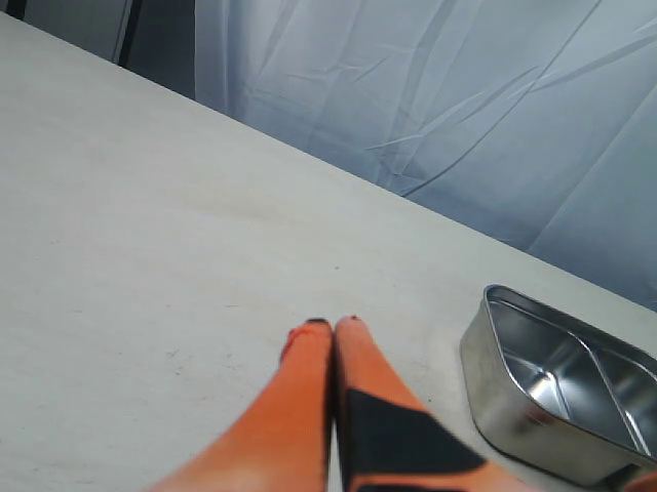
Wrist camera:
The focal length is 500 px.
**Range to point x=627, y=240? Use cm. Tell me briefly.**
Point x=627, y=240 sits about 77.9 centimetres away.

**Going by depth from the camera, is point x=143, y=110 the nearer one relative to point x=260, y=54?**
Yes

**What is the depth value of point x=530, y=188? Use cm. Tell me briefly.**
I'd say 75.9 centimetres.

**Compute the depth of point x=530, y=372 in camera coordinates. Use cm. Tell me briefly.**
Maybe 48.5 centimetres.

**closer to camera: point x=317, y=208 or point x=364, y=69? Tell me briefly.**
Point x=317, y=208 is nearer the lens.

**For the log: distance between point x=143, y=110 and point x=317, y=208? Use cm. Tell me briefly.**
Approximately 23.0 centimetres.

